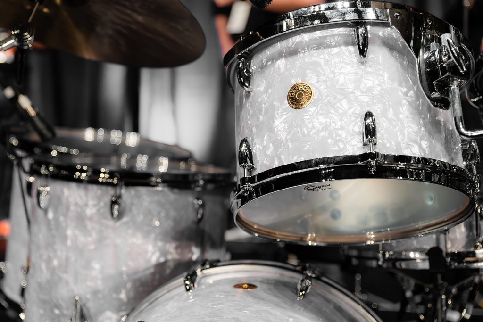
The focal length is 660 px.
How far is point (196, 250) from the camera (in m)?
1.146
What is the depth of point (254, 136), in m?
0.864
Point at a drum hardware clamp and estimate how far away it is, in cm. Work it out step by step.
Position in the image: (245, 165)
Opposite edges: (245, 137), (246, 194)
Size in the image = √((246 − 245)² + (194 − 137)²) = 57 px
Physical size ≈ 7.4 cm
Distance = focal length × physical size ÷ size in the image = 660 × 7.4 ÷ 57 = 85.7 cm
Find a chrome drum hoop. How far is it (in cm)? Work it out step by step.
Position in the image: (354, 171)
Opposite edges: (233, 192), (478, 175)
Size in the image = √((478 − 233)² + (192 − 175)²) = 246 px
Physical size ≈ 29.7 cm
Distance = focal length × physical size ÷ size in the image = 660 × 29.7 ÷ 246 = 79.7 cm
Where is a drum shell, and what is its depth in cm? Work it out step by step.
Position in the image: (338, 99)
Opposite edges: (236, 91), (450, 111)
Size in the image = √((450 − 236)² + (111 − 91)²) = 215 px
Physical size ≈ 26.7 cm
Distance = focal length × physical size ÷ size in the image = 660 × 26.7 ÷ 215 = 82.0 cm
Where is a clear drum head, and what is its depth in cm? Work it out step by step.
Position in the image: (353, 200)
Opposite edges: (232, 207), (473, 192)
Size in the image = √((473 − 232)² + (207 − 192)²) = 241 px
Physical size ≈ 35.8 cm
Distance = focal length × physical size ÷ size in the image = 660 × 35.8 ÷ 241 = 98.0 cm
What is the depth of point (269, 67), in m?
0.865
